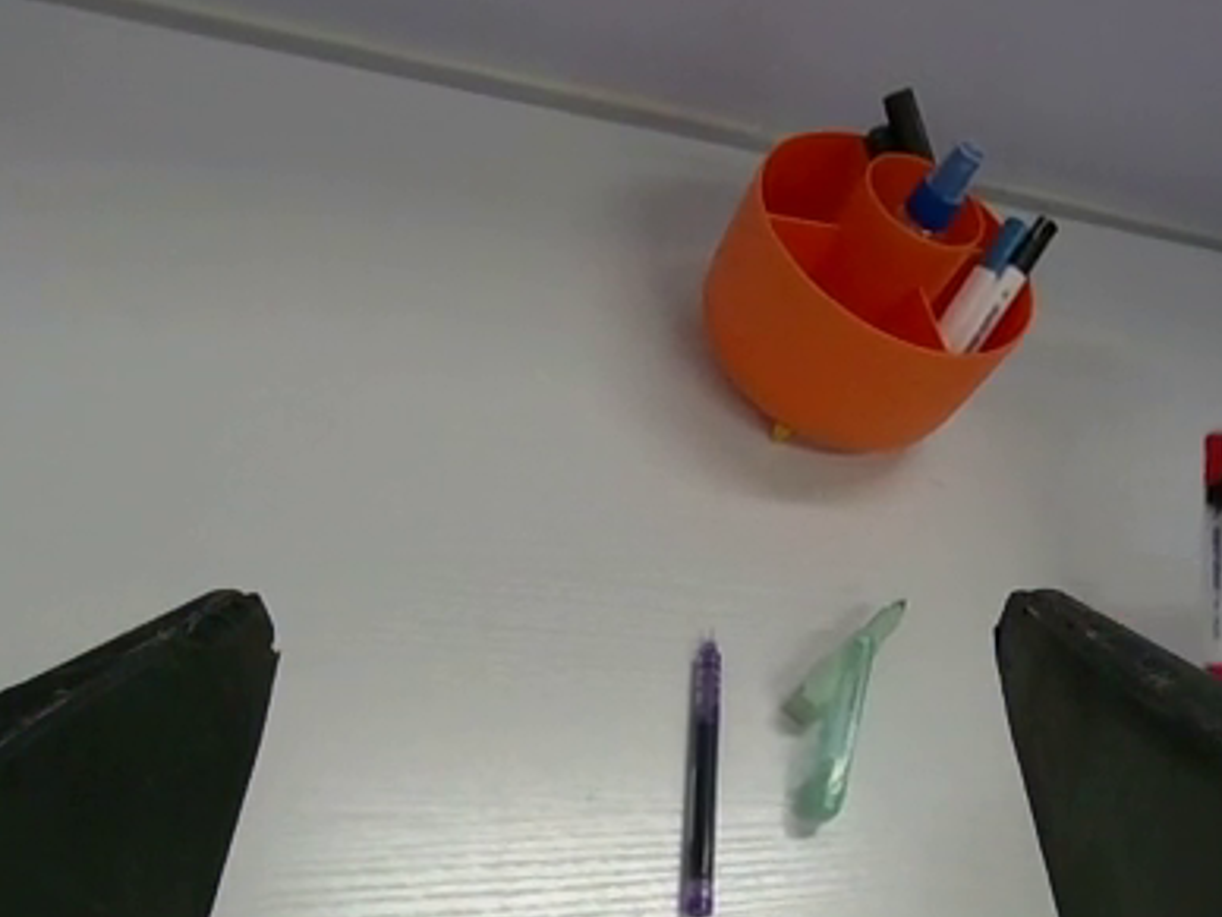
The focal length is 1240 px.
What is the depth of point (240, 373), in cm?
50.7
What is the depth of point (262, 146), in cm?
58.7
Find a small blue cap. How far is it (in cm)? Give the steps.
Location: (933, 206)
Opposite edges: (918, 221), (979, 153)
Span in pixels = √((979 − 918)² + (221 − 153)²) = 91 px
True span ≈ 3.9 cm
Distance from the camera = focal length × true span ÷ span in pixels = 1240 × 3.9 ÷ 91 = 53.1 cm
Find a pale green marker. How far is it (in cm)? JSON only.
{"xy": [829, 704], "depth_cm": 51.7}
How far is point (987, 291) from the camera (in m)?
0.59
